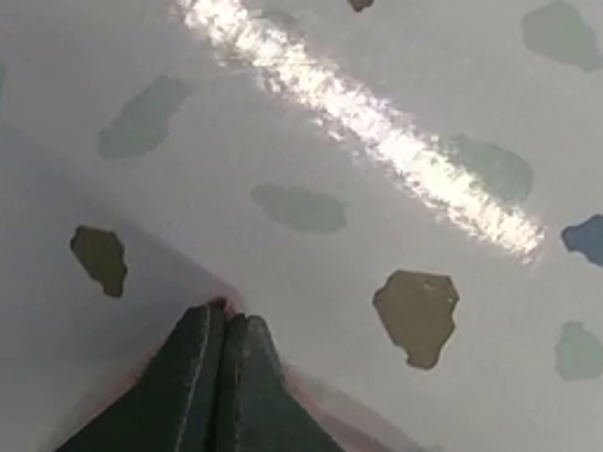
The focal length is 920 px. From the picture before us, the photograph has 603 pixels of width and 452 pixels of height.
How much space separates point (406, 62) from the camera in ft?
0.486

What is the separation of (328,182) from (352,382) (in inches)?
1.46

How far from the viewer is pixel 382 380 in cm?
16.5

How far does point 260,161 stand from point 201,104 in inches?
0.53

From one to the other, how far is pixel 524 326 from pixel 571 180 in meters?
0.028

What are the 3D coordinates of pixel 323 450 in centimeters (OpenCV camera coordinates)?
(0.2, 2.2, 9.0)

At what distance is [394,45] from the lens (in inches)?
5.78

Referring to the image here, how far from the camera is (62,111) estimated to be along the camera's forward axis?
137 mm

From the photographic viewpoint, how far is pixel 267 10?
140 millimetres

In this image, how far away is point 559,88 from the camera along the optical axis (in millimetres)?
157

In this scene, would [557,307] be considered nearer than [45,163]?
No

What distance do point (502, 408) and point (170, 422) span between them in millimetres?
93

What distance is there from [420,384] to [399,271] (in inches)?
0.89

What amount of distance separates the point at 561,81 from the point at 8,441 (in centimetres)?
11.0

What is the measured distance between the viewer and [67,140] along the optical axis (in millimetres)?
138

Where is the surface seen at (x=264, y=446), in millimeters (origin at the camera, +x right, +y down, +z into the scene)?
(-4, 21, 91)

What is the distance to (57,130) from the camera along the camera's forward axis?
13.7 cm

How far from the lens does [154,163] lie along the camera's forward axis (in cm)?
14.3

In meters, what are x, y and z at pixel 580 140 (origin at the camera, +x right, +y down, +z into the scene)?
(0.049, -0.015, 0.161)
